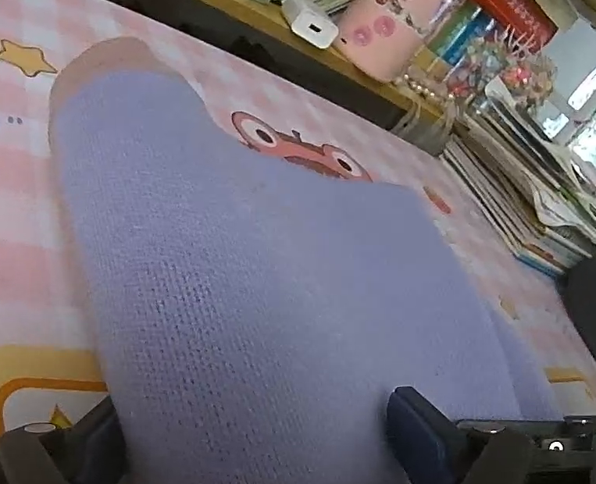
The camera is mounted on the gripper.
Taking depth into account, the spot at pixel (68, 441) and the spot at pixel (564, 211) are 60.8 centimeters apart.
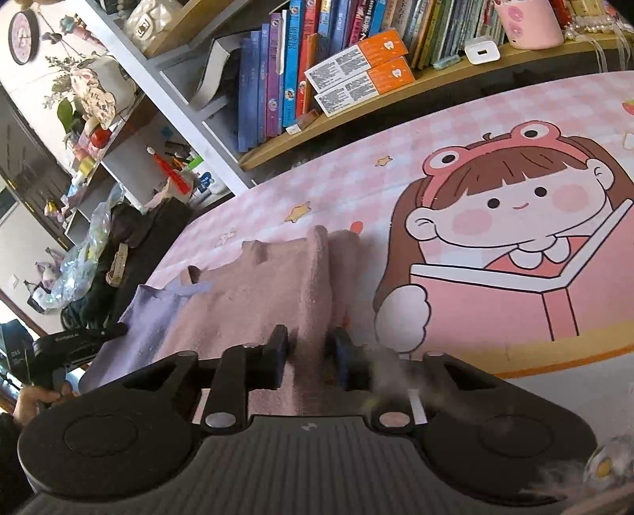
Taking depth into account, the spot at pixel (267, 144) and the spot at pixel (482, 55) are 40.5 centimeters apart.
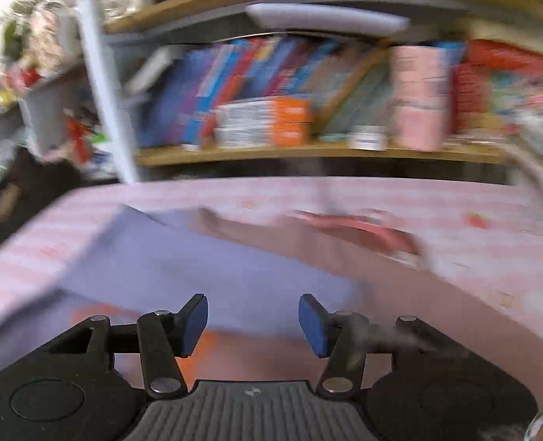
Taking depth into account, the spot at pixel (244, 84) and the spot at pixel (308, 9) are 21.2 centimeters apart.
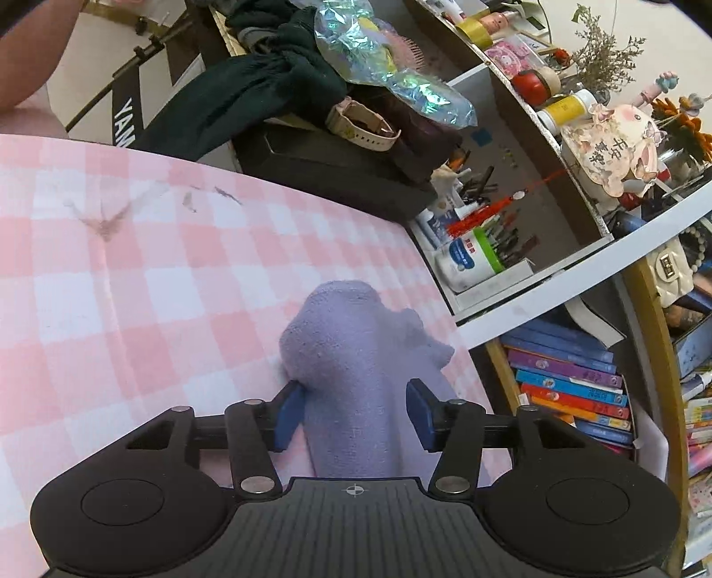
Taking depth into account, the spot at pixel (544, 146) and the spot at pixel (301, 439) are 64.0 centimeters apart.
